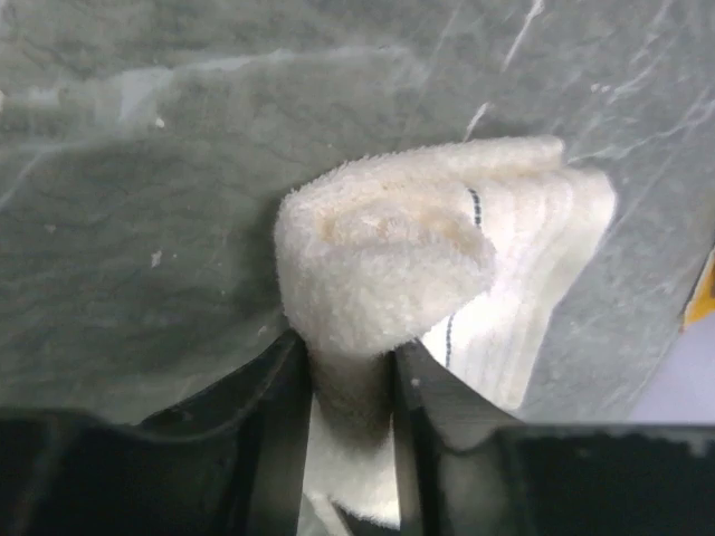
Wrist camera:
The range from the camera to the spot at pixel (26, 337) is 11.9 cm.
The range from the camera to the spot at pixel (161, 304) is 13.7 cm.
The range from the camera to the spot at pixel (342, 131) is 14.9 cm.
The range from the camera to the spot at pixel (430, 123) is 17.0 cm.
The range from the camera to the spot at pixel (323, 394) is 13.7 cm.
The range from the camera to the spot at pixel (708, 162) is 38.0 cm.
